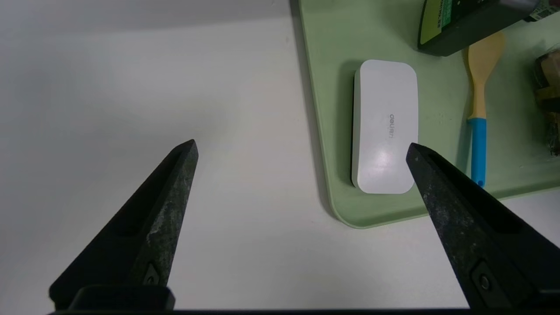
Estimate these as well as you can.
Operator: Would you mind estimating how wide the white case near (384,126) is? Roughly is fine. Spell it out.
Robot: Six centimetres.
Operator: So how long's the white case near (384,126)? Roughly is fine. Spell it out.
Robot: Thirteen centimetres.
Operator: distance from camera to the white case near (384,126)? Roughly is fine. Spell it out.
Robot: Twenty-six centimetres.
